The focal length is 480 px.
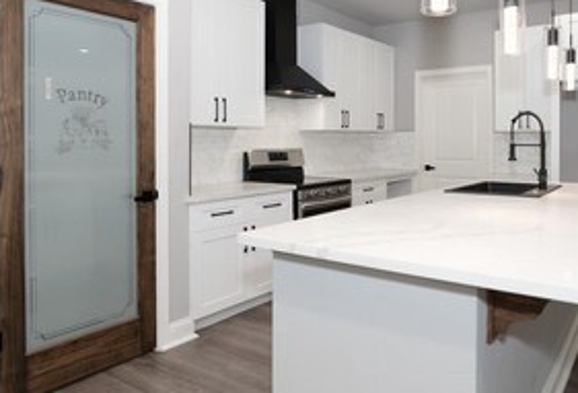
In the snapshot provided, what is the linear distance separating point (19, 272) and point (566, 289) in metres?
2.41

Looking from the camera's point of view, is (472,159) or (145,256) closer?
(145,256)

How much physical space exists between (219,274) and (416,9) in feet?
11.3

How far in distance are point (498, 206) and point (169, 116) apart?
6.40 ft

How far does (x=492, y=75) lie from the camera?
476 centimetres

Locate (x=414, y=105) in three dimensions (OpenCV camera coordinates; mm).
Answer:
(1498, -1075, 5382)

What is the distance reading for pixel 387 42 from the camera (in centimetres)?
563

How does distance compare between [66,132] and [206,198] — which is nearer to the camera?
[66,132]

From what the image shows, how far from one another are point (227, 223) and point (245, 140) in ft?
3.76

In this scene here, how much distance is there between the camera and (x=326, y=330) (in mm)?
1669

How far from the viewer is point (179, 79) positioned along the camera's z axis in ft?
9.96

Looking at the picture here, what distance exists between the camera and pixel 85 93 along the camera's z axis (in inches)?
106

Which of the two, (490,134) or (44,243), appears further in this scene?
(490,134)

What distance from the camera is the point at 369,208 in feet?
6.96

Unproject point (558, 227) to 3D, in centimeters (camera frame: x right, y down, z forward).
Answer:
(97, 11, 160)

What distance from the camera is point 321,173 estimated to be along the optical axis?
5142 mm

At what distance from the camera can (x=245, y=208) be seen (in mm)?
3565

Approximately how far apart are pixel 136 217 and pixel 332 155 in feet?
9.10

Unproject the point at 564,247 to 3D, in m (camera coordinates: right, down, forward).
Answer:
(0.80, 0.14, 1.29)

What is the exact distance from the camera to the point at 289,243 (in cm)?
148

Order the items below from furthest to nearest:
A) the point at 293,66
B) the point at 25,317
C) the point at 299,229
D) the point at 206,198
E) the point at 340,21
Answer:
the point at 340,21, the point at 293,66, the point at 206,198, the point at 25,317, the point at 299,229

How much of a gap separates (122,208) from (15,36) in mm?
1003

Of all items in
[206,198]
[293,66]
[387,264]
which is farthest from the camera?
[293,66]
